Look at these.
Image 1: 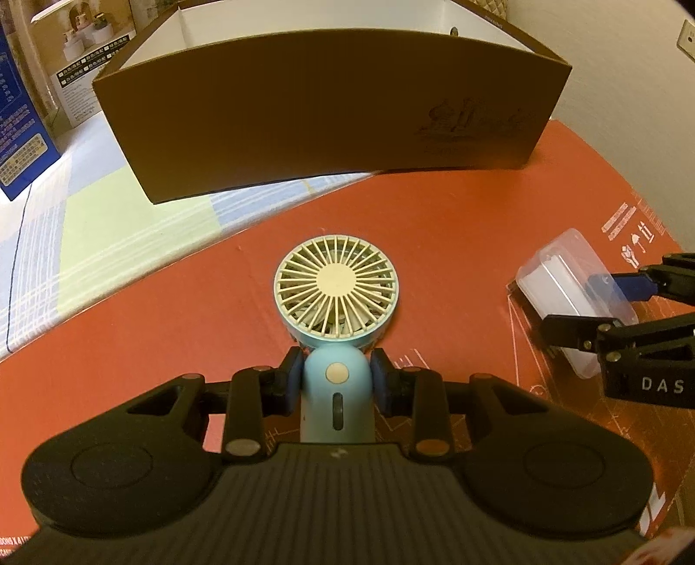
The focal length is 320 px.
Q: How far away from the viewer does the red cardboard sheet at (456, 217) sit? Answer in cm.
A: 23.0 centimeters
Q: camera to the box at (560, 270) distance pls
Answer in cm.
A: 16.0 centimeters
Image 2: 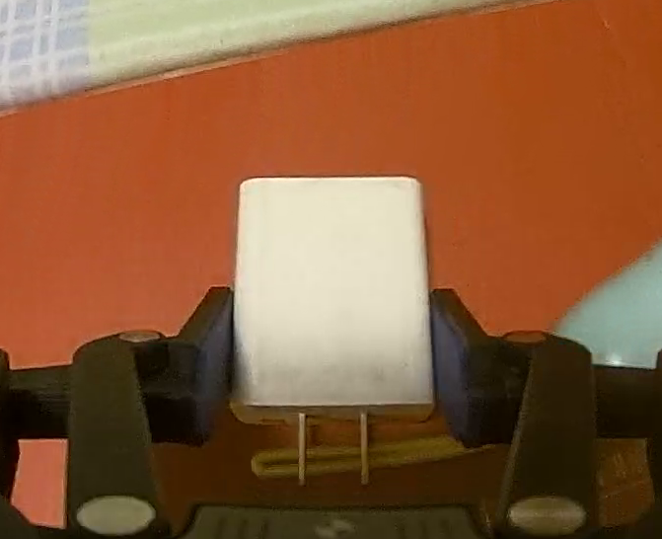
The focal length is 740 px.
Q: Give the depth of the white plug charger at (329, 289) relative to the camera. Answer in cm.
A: 14.3 centimeters
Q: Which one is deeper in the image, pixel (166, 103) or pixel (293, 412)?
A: pixel (166, 103)
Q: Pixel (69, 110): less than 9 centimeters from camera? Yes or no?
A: no
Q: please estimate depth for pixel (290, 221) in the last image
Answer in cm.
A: 14.9 centimeters
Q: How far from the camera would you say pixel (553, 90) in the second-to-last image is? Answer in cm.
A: 18.4 centimeters
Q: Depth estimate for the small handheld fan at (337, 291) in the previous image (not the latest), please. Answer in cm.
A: 15.3 centimeters
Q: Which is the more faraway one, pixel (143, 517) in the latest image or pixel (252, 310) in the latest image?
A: pixel (252, 310) in the latest image
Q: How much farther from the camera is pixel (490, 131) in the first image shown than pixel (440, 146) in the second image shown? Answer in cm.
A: 3.2 centimeters
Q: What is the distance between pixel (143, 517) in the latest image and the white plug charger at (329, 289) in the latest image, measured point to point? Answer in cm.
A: 8.0 centimeters
